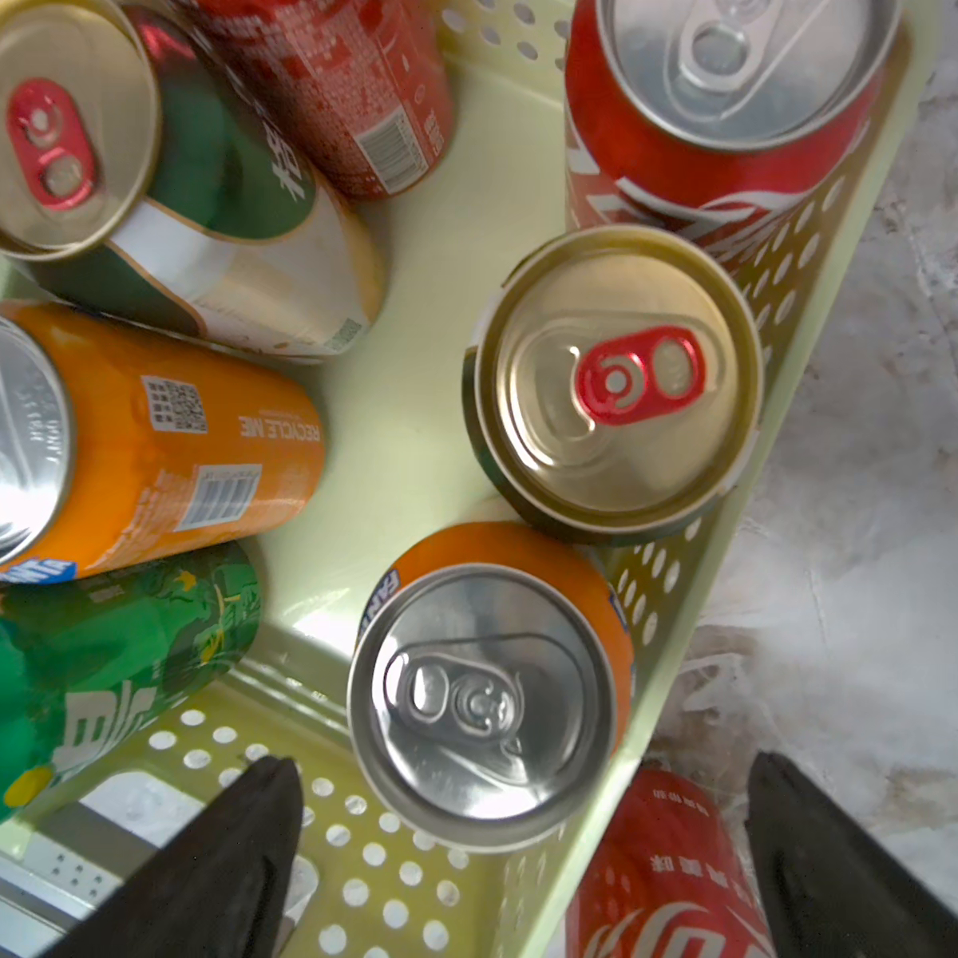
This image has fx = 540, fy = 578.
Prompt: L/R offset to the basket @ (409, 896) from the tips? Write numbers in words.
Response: left by four centimetres

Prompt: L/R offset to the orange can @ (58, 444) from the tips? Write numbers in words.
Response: left by ten centimetres

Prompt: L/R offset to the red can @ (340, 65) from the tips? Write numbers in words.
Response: left by five centimetres

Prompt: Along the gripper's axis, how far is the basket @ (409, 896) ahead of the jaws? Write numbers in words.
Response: four centimetres

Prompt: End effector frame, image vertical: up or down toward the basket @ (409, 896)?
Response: down

